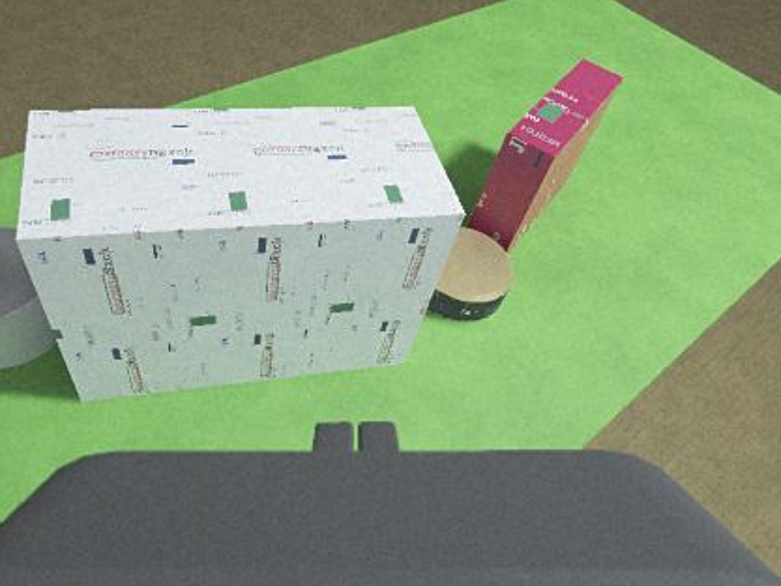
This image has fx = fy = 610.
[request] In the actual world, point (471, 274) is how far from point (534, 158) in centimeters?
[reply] 10.1
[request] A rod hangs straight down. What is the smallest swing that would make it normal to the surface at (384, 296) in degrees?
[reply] 90
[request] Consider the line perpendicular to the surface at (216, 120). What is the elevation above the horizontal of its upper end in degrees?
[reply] 90
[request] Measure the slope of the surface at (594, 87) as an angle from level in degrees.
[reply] 0
